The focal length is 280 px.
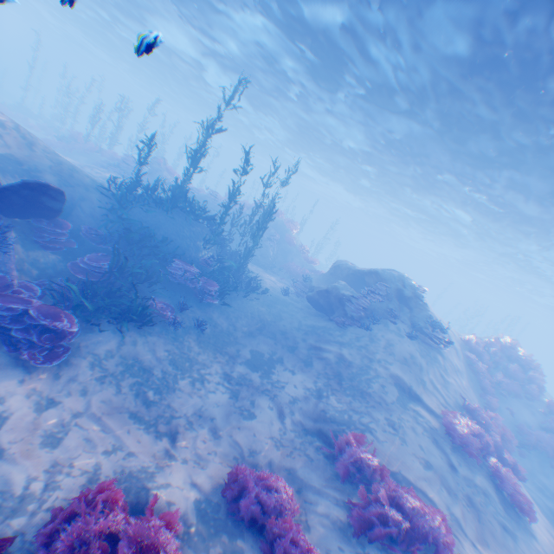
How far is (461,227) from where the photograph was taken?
30.6 meters

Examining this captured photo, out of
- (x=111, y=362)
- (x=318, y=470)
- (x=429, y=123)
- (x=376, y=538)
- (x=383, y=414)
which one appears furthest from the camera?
(x=429, y=123)

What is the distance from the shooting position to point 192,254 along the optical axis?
42.0ft

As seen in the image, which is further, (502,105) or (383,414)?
(502,105)

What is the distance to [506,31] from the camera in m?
8.75

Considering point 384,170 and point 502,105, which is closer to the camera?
point 502,105

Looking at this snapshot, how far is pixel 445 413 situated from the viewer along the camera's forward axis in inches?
412

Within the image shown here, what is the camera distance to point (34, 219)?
331 inches

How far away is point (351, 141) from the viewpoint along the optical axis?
23984 millimetres

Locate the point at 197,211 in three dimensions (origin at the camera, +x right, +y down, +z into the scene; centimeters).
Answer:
(-377, -311, 1317)

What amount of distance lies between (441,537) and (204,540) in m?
4.82

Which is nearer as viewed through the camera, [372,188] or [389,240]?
[372,188]

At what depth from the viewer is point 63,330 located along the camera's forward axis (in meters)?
6.57

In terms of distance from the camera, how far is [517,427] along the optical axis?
14.4m

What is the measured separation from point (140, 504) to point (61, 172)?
11413 mm

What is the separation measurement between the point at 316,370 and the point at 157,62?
3938 centimetres

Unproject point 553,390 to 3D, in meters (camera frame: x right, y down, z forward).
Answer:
(59.41, 24.45, 59.50)

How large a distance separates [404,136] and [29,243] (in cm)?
2054

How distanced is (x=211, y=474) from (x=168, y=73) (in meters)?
42.8

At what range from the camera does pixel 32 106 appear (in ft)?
142

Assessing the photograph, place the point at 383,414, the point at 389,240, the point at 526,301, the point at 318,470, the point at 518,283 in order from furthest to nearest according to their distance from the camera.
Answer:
the point at 389,240, the point at 526,301, the point at 518,283, the point at 383,414, the point at 318,470

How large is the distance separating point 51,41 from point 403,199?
265 feet

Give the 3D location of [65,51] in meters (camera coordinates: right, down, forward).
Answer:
(-48.47, -51.64, 63.44)
